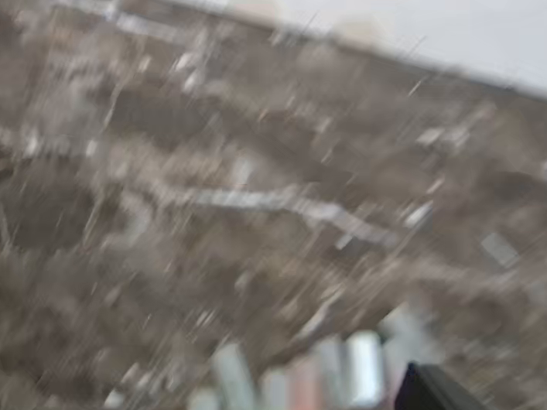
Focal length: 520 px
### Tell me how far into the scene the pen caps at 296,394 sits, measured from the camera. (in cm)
31.8 centimeters or so.

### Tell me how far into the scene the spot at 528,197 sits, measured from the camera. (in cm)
47.1 centimeters or so.

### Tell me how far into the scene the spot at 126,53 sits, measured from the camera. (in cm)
42.7 centimeters or so.

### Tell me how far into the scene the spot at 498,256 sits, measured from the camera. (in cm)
42.5 centimeters or so.

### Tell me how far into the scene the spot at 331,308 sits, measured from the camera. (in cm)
35.7 centimeters or so.

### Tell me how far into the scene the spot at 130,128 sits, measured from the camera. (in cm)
38.2 centimeters or so.

